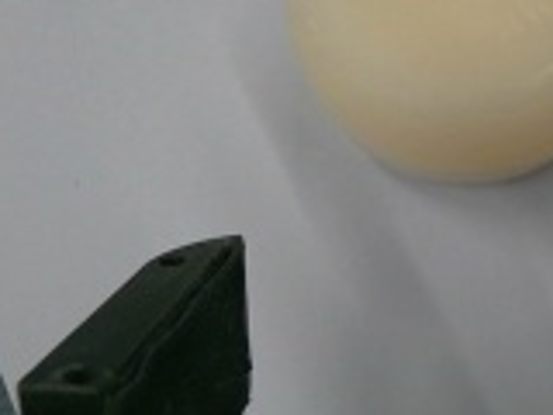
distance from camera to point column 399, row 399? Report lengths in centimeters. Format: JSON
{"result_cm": 14.2}

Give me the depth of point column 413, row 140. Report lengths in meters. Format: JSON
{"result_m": 0.128}

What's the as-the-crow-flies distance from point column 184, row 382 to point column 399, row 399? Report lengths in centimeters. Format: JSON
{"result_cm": 7.2}

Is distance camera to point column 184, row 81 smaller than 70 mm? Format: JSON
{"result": false}

